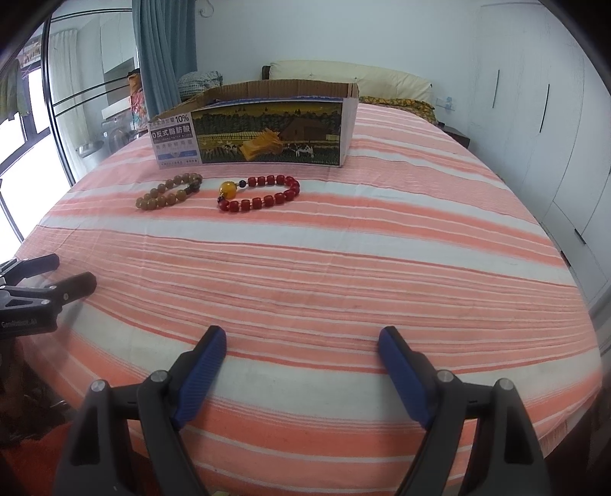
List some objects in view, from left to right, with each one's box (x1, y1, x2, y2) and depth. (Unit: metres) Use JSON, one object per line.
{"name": "brown bead bracelet", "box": [136, 173, 203, 210], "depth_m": 0.209}
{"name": "cardboard box", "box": [148, 80, 358, 168], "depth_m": 0.227}
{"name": "red bead bracelet", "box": [217, 175, 300, 212], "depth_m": 0.211}
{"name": "cream headboard cushion", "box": [269, 60, 433, 104], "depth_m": 1.703}
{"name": "dark nightstand", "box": [438, 122, 470, 149], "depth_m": 1.807}

